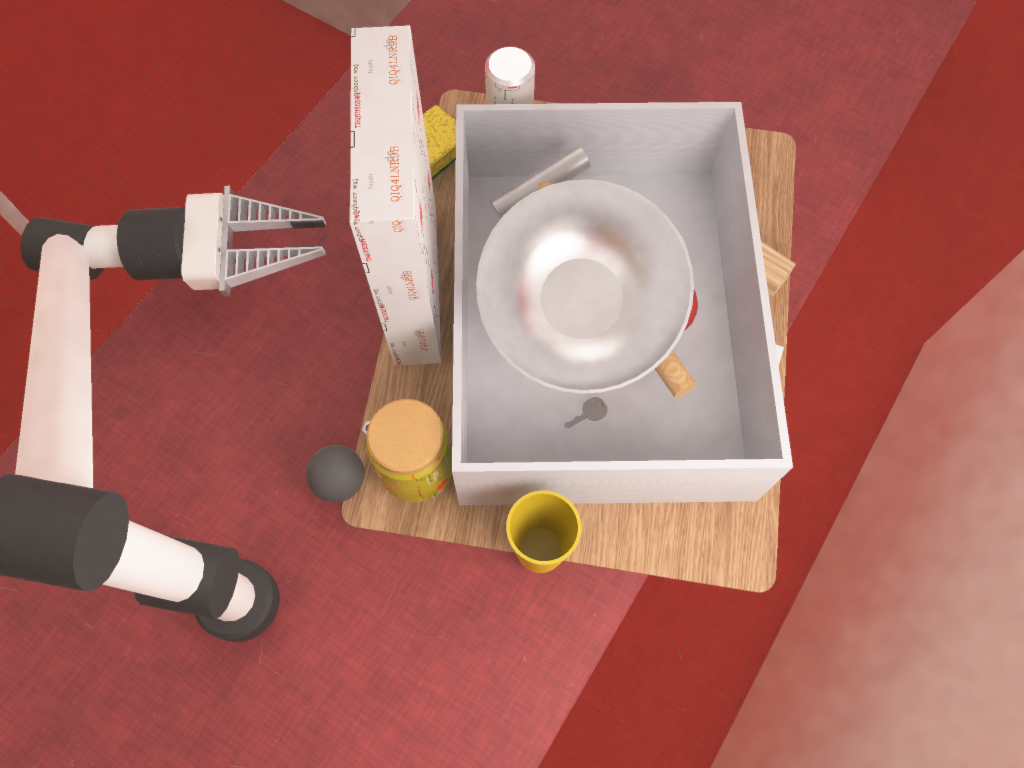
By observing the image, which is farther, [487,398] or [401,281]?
[487,398]

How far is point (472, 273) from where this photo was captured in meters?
0.967

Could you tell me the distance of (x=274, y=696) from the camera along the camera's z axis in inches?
31.67

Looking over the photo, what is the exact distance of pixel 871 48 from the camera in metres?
1.096

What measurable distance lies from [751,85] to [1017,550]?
0.614 metres

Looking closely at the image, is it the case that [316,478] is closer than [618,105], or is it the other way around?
[316,478]

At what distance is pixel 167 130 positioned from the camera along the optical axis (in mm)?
1968

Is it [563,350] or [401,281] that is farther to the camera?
[563,350]

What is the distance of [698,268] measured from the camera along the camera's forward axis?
97.0 centimetres

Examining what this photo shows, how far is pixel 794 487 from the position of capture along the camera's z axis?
1657 mm

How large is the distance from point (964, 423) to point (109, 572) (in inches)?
43.67

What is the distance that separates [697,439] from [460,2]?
2.139 feet

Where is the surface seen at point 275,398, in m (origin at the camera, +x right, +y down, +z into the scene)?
(-0.250, 0.015, 0.916)

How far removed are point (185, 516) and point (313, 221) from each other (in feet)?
1.070

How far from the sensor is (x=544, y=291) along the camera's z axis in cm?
85.0

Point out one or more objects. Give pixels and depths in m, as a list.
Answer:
- ball [335,473]: 0.825 m
- bowl [585,286]: 0.849 m

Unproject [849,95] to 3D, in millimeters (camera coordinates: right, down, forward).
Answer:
(417, -356, 1068)

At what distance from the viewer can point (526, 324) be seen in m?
0.840
